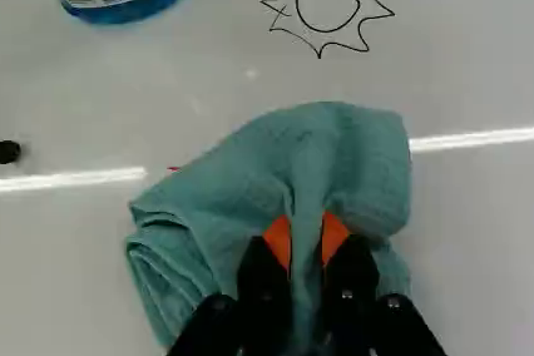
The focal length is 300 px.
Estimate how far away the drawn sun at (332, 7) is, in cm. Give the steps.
Real size ≈ 12.1 cm
Edges: (266, 5), (390, 10)
Size in pixels = sqrt((390 - 266)^2 + (10 - 5)^2) = 124 px
Distance = focal length * real size / size in pixels = 300 * 12.1 / 124 = 29.3 cm
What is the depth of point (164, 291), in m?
0.172
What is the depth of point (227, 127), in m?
0.248
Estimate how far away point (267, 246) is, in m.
0.129
